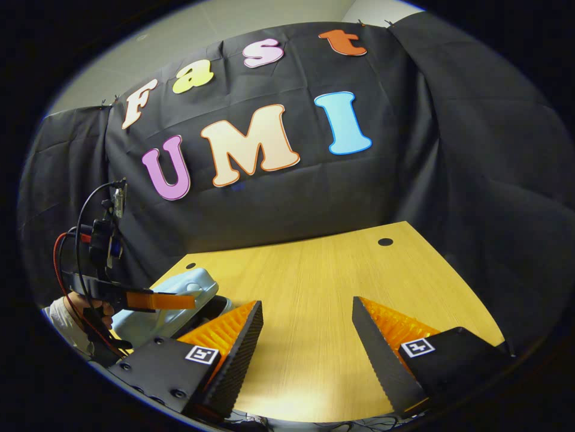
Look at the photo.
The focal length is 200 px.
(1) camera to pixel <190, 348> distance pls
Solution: approximately 65 mm
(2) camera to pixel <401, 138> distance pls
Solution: approximately 643 mm
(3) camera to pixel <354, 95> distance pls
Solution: approximately 613 mm
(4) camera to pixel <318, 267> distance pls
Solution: approximately 619 mm
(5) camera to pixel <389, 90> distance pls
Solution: approximately 570 mm
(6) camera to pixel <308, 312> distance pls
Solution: approximately 433 mm
